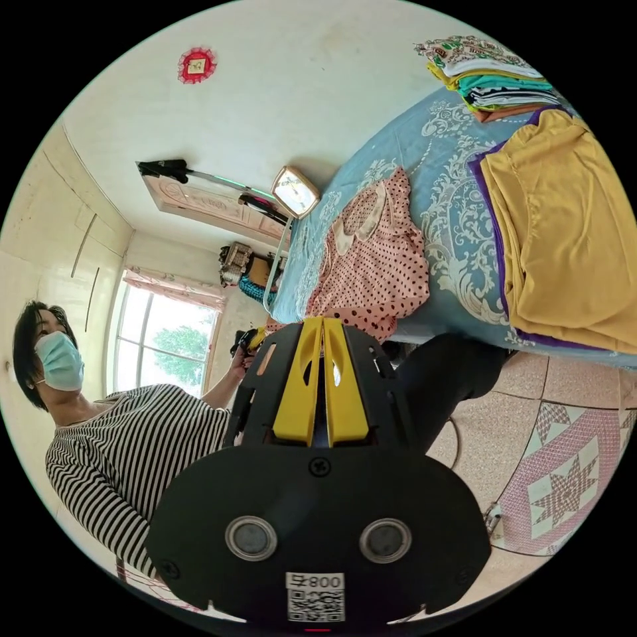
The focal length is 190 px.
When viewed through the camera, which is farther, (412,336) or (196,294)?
(196,294)

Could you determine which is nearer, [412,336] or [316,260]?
[412,336]

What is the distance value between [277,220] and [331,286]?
165.0 centimetres

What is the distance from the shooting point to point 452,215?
349 millimetres

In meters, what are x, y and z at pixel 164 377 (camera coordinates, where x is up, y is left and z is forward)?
(-1.298, 3.832, 3.481)

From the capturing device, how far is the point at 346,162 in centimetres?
107.5

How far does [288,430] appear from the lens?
59mm

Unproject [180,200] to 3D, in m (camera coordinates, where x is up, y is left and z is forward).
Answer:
(1.822, 2.082, 1.913)

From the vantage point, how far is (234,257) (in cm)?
293.7

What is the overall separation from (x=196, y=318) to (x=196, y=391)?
177.6cm

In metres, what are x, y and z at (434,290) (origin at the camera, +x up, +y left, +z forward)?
(0.074, -0.253, 0.368)

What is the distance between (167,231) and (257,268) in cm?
225.2

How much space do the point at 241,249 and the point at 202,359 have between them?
2.720 m

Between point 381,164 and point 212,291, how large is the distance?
3932 millimetres

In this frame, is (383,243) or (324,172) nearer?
(383,243)

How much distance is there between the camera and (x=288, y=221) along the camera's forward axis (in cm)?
175.9

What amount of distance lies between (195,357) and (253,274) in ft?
8.120

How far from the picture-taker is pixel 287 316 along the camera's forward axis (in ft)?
4.240

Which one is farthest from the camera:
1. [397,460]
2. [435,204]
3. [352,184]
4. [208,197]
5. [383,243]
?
[208,197]

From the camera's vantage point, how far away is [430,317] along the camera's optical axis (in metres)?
0.387

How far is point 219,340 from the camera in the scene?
150.44 inches

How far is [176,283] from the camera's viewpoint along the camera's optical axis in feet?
10.586

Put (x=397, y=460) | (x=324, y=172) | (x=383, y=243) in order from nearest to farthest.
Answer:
(x=397, y=460)
(x=383, y=243)
(x=324, y=172)
